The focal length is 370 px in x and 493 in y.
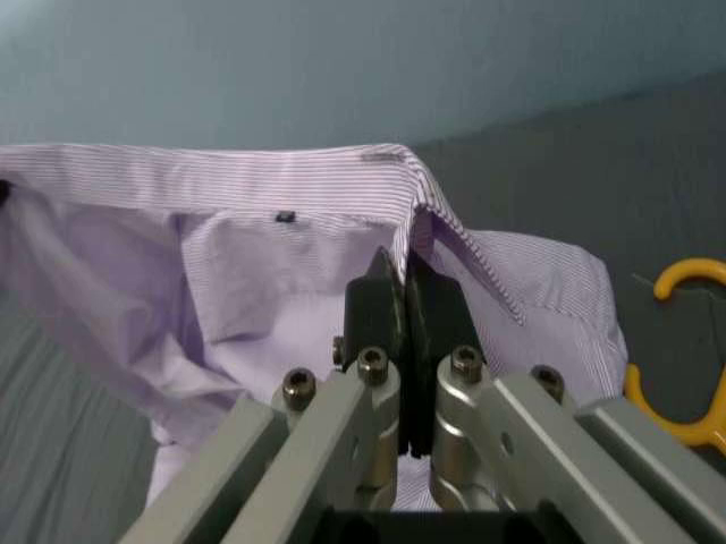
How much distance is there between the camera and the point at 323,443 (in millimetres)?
69

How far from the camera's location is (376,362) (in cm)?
9.4

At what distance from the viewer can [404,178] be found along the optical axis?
14.5cm

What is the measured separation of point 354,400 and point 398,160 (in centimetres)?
8.8

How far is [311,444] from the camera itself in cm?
6.7

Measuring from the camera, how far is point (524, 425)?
7.1 centimetres

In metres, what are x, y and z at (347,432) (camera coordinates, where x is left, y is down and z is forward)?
(0.002, 0.023, 0.074)

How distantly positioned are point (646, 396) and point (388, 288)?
0.890ft

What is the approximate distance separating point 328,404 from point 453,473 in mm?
40

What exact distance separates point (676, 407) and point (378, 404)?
11.71 inches

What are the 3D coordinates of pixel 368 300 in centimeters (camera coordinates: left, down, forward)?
(-0.3, 0.6, 11.7)

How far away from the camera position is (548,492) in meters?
0.07

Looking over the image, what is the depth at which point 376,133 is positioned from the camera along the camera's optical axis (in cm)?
54.1

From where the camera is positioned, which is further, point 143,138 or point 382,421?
point 143,138

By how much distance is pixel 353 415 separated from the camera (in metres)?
0.08

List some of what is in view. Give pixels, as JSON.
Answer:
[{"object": "collar", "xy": [340, 183]}, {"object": "yellow hanger", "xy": [711, 430]}]
